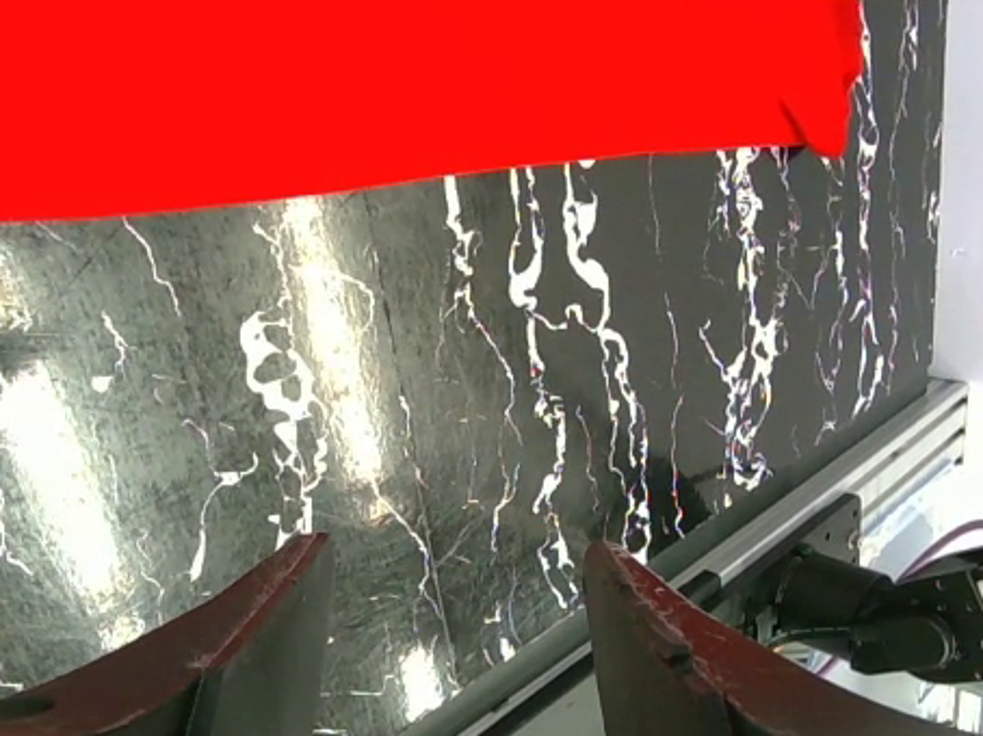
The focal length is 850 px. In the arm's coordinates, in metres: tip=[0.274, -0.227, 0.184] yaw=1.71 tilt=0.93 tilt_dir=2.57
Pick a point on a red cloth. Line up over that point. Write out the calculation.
Red cloth: at (20, 68)
Spot straight below the gripper: (117, 415)
Offset right in the picture ≈ -0.023 m
Offset up in the picture ≈ 0.103 m
Picture right, in the arm's axes = (cos(yaw), sin(yaw)) = (cos(1.71), sin(1.71)) = (-0.139, 0.990)
Picture up, in the arm's axes = (-sin(yaw), cos(yaw)) = (-0.990, -0.139)
Move = offset right × picture right + offset up × picture up = -0.023 × (-0.139, 0.990) + 0.103 × (-0.990, -0.139) = (-0.099, -0.037) m
Goal = tip + move = (0.274, -0.227) + (-0.099, -0.037) = (0.175, -0.264) m
Length of the move = √((-0.099)² + (-0.037)²) = 0.106 m
Lined up already (within 0.02 m)? 0.106 ≥ 0.02, so no
